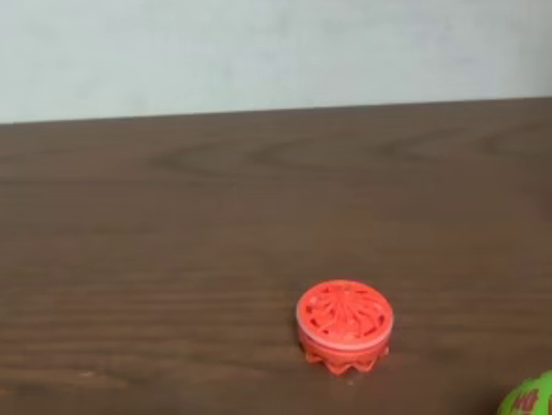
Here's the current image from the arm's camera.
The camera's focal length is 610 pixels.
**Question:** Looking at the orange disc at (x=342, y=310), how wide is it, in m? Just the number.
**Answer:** 0.049

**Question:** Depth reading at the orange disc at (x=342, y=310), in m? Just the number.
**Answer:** 0.333

